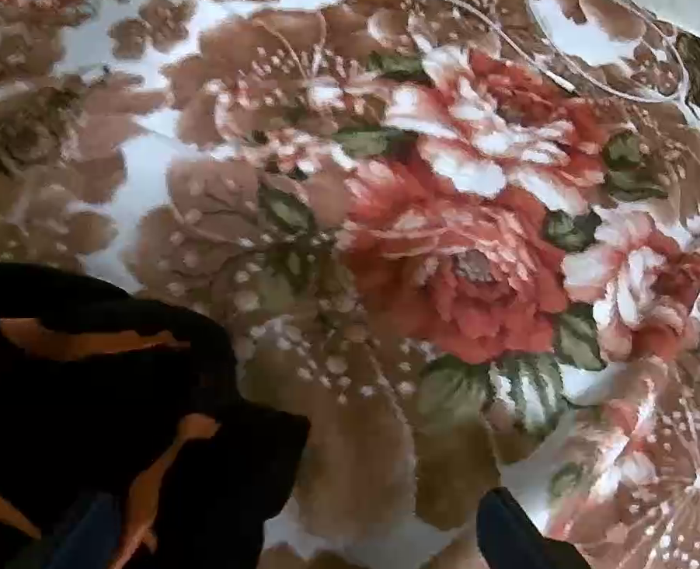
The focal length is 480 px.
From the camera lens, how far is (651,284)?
10.42 inches

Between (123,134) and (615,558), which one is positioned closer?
(615,558)

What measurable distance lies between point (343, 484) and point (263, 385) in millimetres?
52

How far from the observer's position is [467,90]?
345 millimetres

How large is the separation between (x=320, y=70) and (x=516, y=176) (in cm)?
16.1

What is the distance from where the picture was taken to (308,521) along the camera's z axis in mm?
163

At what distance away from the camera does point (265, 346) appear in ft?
0.65

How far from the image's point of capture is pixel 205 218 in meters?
0.23

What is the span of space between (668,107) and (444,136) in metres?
0.27

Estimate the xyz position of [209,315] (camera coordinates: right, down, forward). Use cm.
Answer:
(-6.2, 1.3, 20.6)

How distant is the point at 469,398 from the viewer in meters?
0.21

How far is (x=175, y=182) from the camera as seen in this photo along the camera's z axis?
24.7cm

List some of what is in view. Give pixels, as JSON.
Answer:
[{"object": "thin cord", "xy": [635, 97]}]

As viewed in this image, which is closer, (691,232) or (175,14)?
(691,232)

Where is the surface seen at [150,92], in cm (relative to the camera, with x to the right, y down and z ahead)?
(-14.5, -15.2, 32.0)

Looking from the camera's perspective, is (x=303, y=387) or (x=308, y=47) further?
(x=308, y=47)

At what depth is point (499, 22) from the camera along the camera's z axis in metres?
0.40

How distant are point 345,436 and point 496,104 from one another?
0.28 meters
